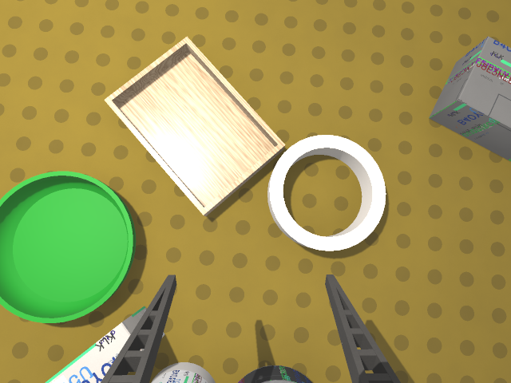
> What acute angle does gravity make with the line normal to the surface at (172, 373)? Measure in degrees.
89°.
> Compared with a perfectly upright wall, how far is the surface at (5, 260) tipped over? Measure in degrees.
38°.
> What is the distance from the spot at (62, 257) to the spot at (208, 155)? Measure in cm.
15.3 cm.
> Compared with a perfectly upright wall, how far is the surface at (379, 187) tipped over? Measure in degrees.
90°.
